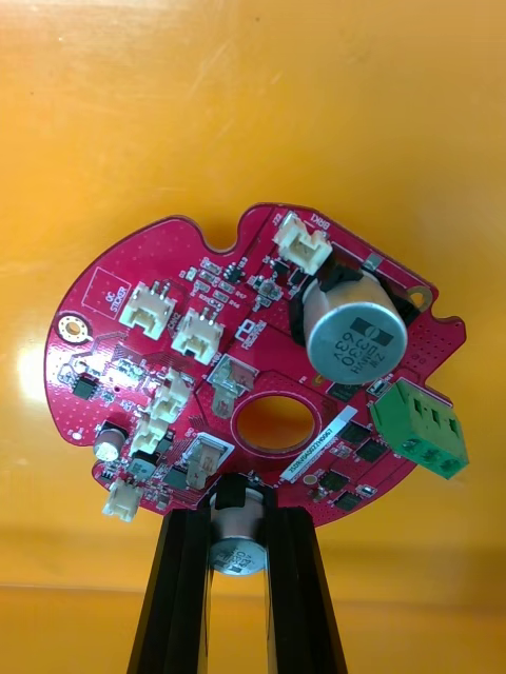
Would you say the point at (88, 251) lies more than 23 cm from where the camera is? nope
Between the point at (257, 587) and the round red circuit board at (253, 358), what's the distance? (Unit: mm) 123 mm
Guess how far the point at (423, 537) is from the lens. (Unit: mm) 148 mm
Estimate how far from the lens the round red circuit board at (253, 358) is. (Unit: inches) 3.6 in
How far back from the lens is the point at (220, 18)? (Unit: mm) 75 mm
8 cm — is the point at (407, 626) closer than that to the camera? nope
